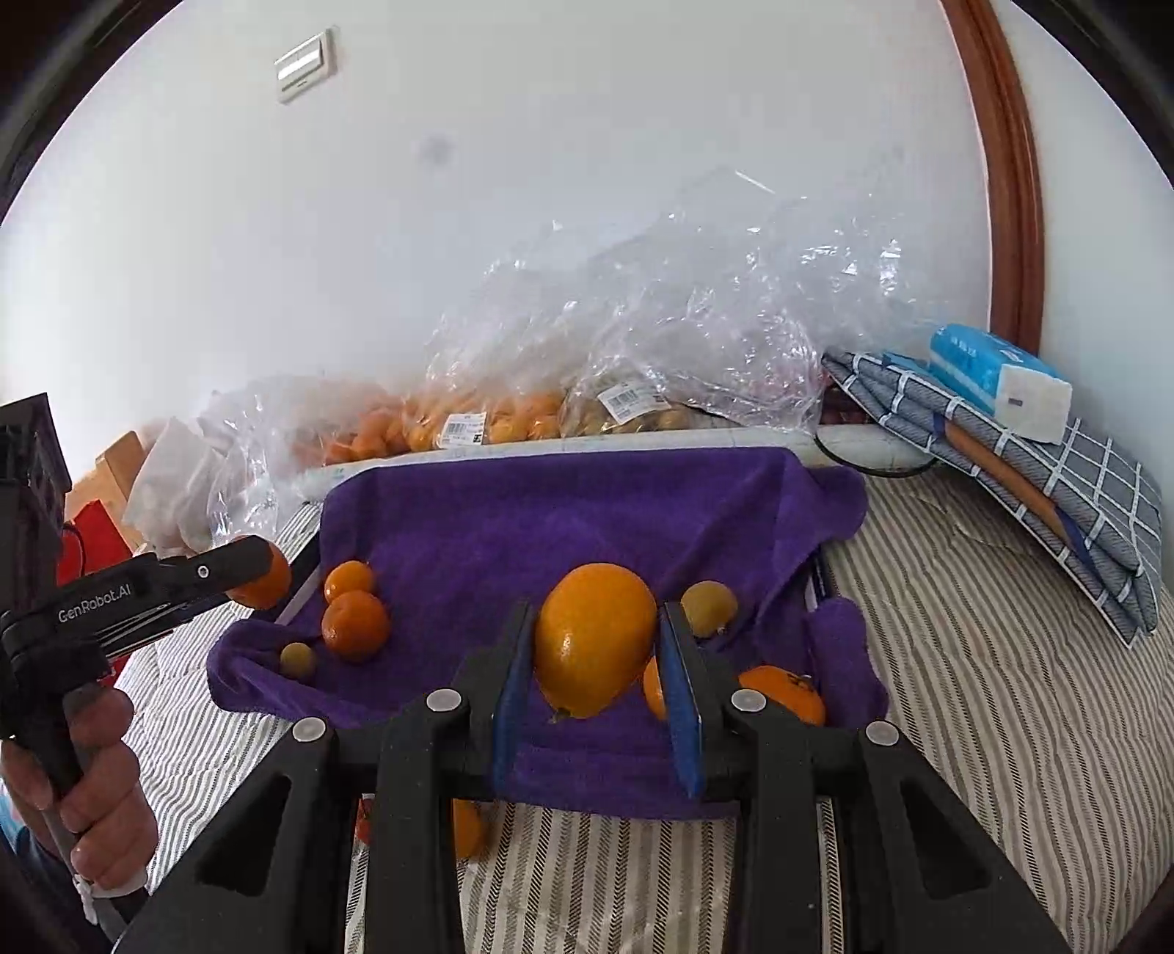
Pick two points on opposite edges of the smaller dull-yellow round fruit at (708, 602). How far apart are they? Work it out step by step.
Actual span ~ 2.5 cm
Edges: (698, 582), (722, 630)
Span in the image = sqrt((722 - 698)**2 + (630 - 582)**2) = 54 px
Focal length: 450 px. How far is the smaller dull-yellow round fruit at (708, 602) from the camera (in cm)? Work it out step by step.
Depth = focal length * actual span / span in the image = 450 * 2.5 / 54 = 20.8 cm
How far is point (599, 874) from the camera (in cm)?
12.6
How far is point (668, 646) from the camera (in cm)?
10.1
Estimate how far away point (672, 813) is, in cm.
13.5
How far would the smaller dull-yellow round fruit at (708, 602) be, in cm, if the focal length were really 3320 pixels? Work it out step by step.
Depth = focal length * actual span / span in the image = 3320 * 2.5 / 54 = 153.7 cm
